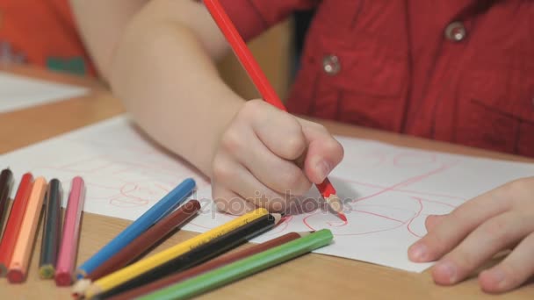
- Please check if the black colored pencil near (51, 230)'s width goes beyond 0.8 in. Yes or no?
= no
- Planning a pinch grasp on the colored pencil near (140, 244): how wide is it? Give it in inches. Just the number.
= 0.3
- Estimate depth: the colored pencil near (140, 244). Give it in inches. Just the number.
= 16.7
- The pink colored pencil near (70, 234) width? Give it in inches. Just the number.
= 0.3
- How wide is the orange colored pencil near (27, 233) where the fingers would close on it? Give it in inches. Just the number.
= 0.3
